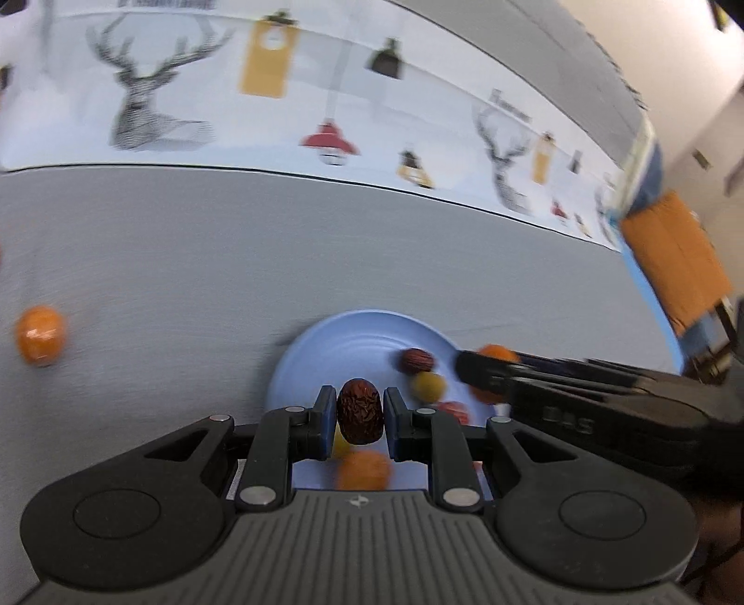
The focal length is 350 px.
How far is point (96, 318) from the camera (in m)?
0.195
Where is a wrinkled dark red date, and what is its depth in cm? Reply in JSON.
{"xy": [361, 415], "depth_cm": 13.5}
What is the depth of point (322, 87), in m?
0.396
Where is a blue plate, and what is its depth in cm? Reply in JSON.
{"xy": [324, 344], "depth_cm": 25.8}
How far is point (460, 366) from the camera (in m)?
0.193
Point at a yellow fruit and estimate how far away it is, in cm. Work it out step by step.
Position in the image: (428, 385)
Opposite edges: (410, 387), (447, 387)
Size in the image = 447 - 410 = 37 px
Physical size ≈ 3.1 cm
Distance from the camera = focal length * physical size / size in the image = 350 * 3.1 / 37 = 29.3 cm
